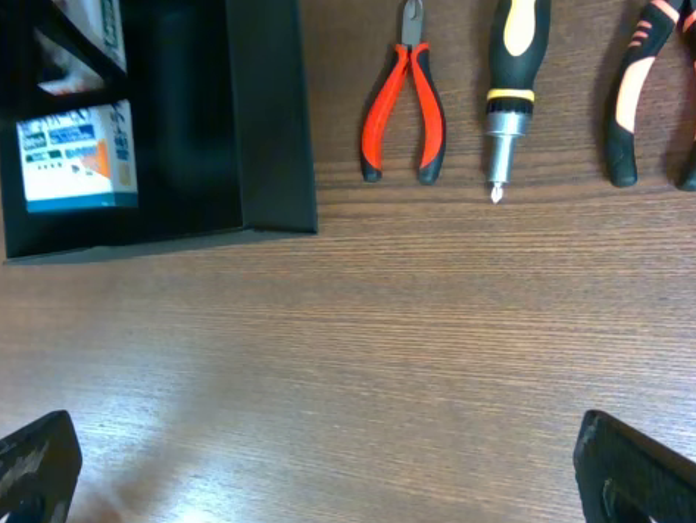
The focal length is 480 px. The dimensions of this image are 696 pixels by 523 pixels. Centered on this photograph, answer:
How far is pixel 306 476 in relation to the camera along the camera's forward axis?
325 millimetres

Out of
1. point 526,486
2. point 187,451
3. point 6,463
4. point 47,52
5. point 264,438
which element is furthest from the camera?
point 187,451

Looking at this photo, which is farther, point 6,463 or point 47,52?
point 47,52

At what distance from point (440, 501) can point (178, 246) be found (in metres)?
0.229

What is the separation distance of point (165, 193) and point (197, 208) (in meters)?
0.032

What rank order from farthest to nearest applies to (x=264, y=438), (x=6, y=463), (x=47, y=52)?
(x=264, y=438)
(x=47, y=52)
(x=6, y=463)

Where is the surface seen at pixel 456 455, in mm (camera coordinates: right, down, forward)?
(66, 117, 289)

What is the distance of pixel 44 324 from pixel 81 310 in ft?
0.160

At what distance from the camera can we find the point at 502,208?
27.9cm

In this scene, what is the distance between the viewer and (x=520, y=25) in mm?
247

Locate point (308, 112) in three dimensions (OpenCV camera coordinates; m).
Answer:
(-0.027, -0.100, 0.320)

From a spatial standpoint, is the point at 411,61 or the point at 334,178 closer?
the point at 411,61

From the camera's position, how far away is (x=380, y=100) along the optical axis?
292mm

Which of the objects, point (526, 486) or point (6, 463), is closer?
point (6, 463)

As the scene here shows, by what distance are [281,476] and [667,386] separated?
0.242 metres

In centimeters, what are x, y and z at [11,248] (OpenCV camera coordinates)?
(-23.1, -0.9, 31.8)

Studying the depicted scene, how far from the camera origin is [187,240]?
10.88 inches

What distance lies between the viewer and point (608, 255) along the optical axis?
260mm

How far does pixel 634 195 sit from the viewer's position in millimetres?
255

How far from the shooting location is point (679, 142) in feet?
0.814

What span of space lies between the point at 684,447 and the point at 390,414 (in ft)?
0.512

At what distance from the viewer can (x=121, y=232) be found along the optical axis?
1.191ft

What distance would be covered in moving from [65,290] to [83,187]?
169 mm
